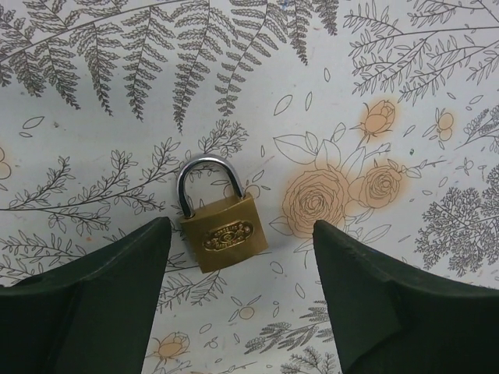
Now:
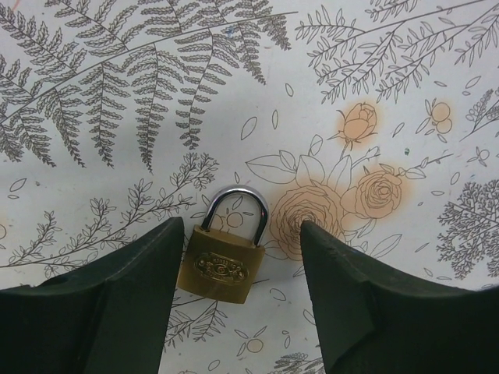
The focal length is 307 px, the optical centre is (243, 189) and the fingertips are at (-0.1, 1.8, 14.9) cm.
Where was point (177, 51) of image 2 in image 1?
[230, 12]
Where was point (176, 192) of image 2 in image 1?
[202, 157]
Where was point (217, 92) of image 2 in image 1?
[261, 63]
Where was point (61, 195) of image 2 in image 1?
[81, 142]
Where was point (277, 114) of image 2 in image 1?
[311, 96]
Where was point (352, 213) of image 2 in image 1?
[356, 200]
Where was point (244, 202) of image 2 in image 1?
[264, 175]
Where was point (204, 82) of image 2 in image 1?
[250, 50]
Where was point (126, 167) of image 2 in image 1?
[156, 123]
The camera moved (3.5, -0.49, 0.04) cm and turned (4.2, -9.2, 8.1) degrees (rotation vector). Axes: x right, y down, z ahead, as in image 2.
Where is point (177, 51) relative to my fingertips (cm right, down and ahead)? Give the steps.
In image 1: (230, 12)
Lens distortion: small
Corrected for the turn = (230, 12) rotated by (-4.2, 9.2, -8.1) degrees = (256, 41)
Parallax in x = 256 - 177 = 79 px
Pixels from centre = 256 - 243 = 13 px
Depth = (focal length · move right - pixels from centre · move ahead) / parallax = (307 · 3.5 - 13 · 0.04) / 79 = (1074.5 - 0.52) / 79 = 1073.98 / 79 = 13.6 cm
Right of the camera = (x - centre x) · depth / focal length = (177 - 243) · 13.6 / 307 = -2.9 cm
Down from the camera = (y - centre y) · depth / focal length = (51 - 189) · 13.6 / 307 = -6.1 cm
From the fingertips = (right, down, depth) - fingertips = (-2.9, -6.1, 13.6) - (-0.1, 1.8, 14.9) = (-2.8, -7.9, -1.3) cm
If I closed now, would that point be between the fingertips? no
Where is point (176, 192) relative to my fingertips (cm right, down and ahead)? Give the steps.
In image 1: (202, 157)
Lens distortion: small
Corrected for the turn = (202, 157) rotated by (-4.2, 9.2, -8.1) degrees = (249, 182)
Parallax in x = 249 - 176 = 73 px
Pixels from centre = 249 - 243 = 6 px
Depth = (focal length · move right - pixels from centre · move ahead) / parallax = (307 · 3.5 - 6 · 0.04) / 73 = (1074.5 - 0.24) / 73 = 1074.26 / 73 = 14.7 cm
Right of the camera = (x - centre x) · depth / focal length = (176 - 243) · 14.7 / 307 = -3.2 cm
Down from the camera = (y - centre y) · depth / focal length = (192 - 189) · 14.7 / 307 = 0.1 cm
From the fingertips = (right, down, depth) - fingertips = (-3.2, 0.1, 14.7) - (-0.1, 1.8, 14.9) = (-3.1, -1.7, -0.2) cm
If I closed now, would that point be between the fingertips? maybe
